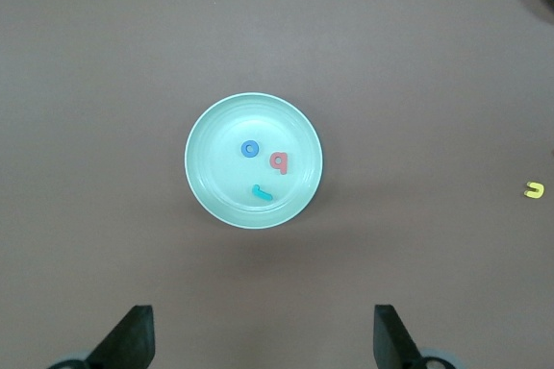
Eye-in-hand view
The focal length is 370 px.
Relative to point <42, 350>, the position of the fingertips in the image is higher.
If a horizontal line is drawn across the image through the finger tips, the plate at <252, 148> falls above it.
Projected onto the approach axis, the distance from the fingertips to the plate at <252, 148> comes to 391 millimetres.
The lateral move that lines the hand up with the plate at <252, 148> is 43 millimetres left.
